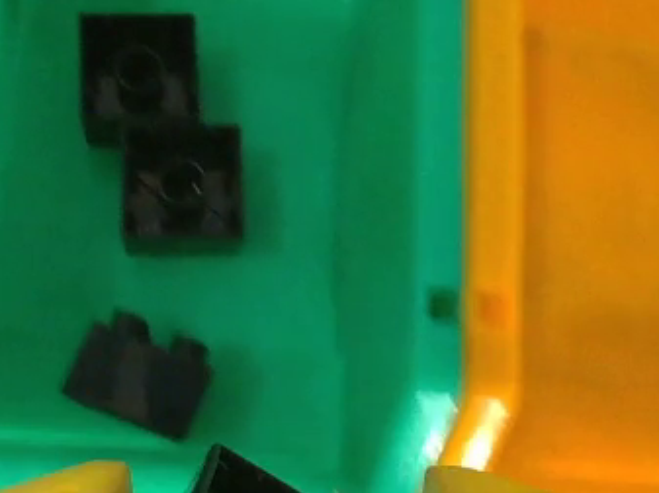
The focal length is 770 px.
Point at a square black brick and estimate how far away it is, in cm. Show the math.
Location: (141, 69)
Edge pixels: (81, 80), (198, 80)
Size in the image = 198 - 81 = 117 px
Real size ~ 3.2 cm
Distance from the camera = focal length * real size / size in the image = 770 * 3.2 / 117 = 21.1 cm
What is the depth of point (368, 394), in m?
0.175
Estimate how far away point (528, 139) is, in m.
0.242
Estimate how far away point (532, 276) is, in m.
0.232
